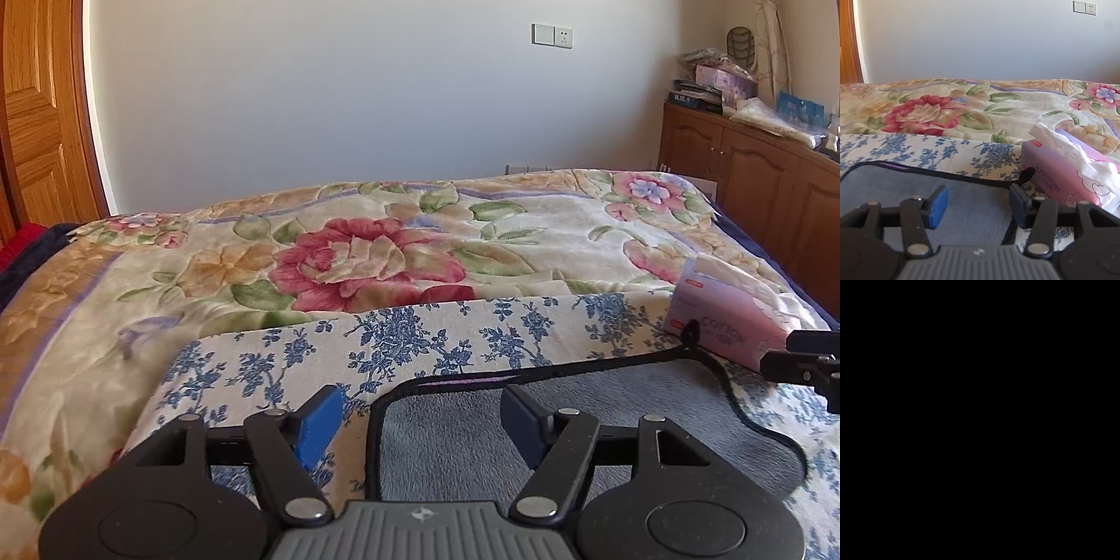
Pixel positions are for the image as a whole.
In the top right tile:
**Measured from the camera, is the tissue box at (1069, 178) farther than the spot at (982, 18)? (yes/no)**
No

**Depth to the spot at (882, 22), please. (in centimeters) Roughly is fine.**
Roughly 144 cm from the viewpoint.

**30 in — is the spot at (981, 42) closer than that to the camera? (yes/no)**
No

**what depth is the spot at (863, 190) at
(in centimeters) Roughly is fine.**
It's roughly 28 cm from the lens.

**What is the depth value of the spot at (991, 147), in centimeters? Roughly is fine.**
About 38 cm from the camera.

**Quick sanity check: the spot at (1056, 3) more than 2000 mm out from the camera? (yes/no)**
No

